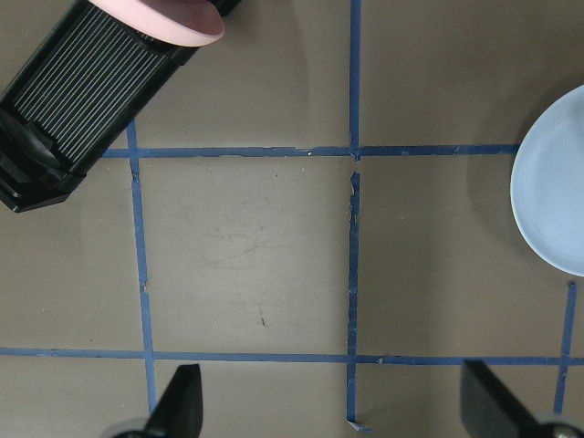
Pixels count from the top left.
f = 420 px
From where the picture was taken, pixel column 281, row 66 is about 0.44 metres away.
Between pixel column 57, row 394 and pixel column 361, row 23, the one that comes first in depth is pixel column 361, row 23.
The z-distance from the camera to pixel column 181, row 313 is 0.50 metres.
